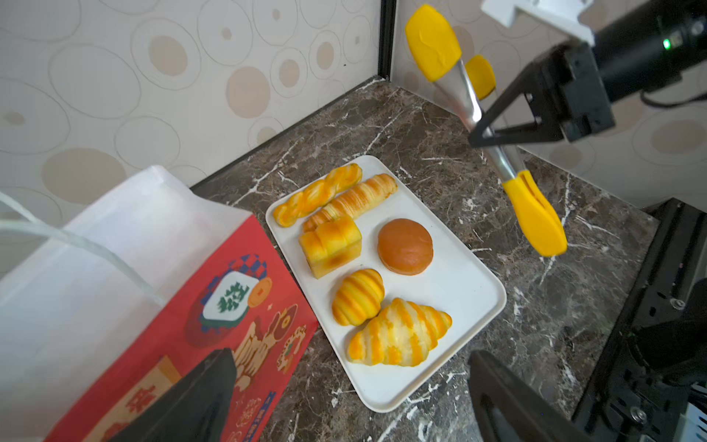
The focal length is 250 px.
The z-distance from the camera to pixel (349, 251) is forty-one centimetres.
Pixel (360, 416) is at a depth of thirty-two centimetres.
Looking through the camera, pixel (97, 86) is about thirty-nine centimetres away.
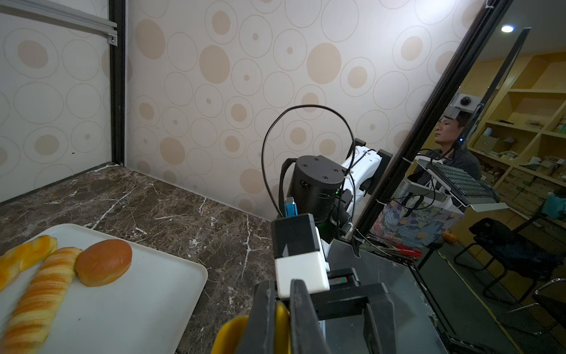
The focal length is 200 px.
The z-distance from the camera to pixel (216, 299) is forty-six centimetres.
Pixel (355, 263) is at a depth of seventy-two centimetres.
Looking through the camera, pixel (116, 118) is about seventy-three centimetres away.
